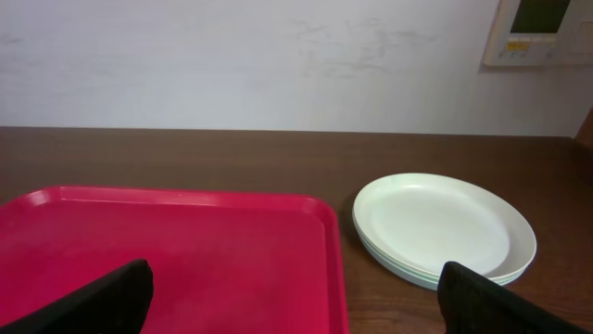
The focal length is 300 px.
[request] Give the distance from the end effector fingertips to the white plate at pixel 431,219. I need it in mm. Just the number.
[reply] 330
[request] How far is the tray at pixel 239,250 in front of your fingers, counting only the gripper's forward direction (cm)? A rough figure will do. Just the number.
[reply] 19
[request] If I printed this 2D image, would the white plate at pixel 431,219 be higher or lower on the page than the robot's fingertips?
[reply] higher
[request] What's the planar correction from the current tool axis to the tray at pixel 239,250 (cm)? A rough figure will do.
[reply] left 6 and down 15
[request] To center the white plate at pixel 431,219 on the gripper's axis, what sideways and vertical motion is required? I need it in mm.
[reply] right 170 and down 145
